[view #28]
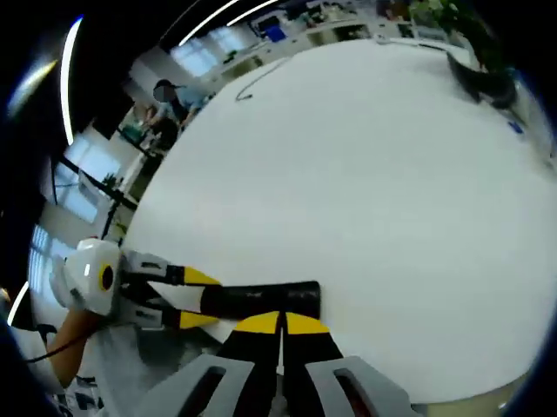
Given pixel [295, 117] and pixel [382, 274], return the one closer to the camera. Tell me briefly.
Should be pixel [382, 274].
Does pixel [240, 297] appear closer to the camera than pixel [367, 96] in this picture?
Yes.
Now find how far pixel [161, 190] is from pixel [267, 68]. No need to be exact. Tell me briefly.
Best guess: 0.74 metres.
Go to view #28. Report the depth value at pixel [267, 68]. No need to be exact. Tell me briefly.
About 0.67 metres.
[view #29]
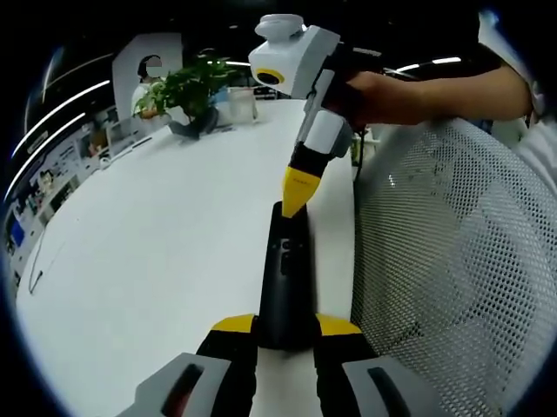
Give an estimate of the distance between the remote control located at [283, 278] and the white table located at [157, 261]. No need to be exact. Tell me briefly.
0.15 metres or so.
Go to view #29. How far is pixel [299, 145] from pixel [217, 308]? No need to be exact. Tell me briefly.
It's about 0.15 metres.
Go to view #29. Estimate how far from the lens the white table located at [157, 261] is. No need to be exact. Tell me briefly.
The depth is 0.17 metres.
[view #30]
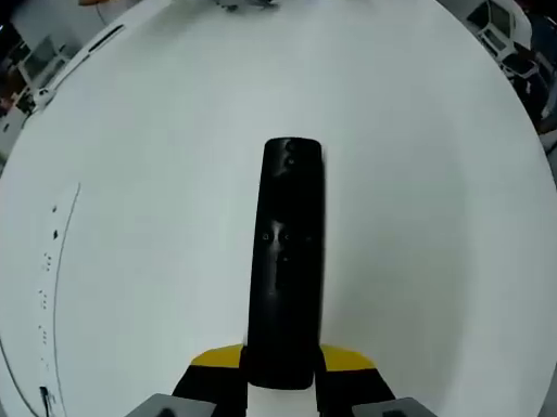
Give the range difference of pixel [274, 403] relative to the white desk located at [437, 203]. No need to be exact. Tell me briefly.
Roughly -0.04 metres.
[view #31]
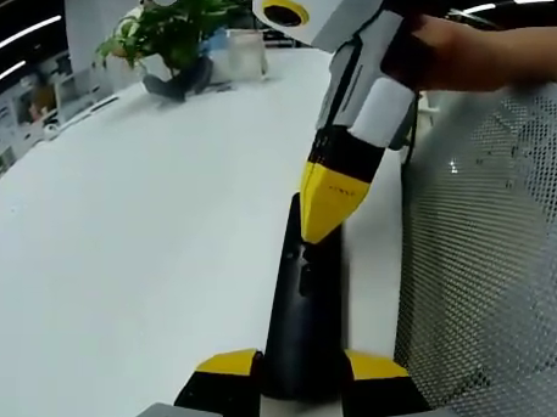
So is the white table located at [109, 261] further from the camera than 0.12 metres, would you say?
Yes.
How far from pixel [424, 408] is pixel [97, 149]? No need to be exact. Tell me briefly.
Best guess: 0.54 metres.
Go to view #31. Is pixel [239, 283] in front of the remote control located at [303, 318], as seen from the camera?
No.
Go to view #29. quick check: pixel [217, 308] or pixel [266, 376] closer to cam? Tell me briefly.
That's pixel [266, 376].
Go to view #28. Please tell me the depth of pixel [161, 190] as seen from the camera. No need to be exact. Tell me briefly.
Somewhere near 0.53 metres.
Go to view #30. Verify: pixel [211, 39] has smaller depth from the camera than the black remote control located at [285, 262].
No.
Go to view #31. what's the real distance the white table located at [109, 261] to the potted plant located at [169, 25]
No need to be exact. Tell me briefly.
approx 0.57 metres
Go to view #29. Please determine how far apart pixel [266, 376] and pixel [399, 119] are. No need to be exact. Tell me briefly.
~0.24 metres
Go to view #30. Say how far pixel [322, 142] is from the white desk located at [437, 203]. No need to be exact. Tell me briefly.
~0.10 metres
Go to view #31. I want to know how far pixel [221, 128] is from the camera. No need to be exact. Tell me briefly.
Estimated at 0.36 metres.
